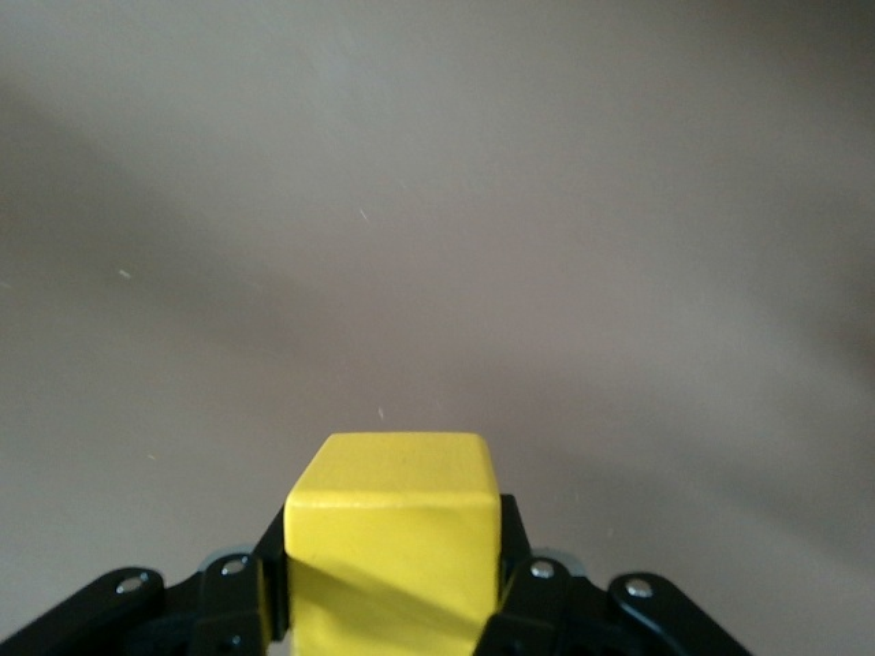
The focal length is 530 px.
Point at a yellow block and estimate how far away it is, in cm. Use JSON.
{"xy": [393, 513], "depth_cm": 11.9}
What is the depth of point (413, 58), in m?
0.343
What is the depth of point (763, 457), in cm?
36.4
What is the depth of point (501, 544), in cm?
12.5
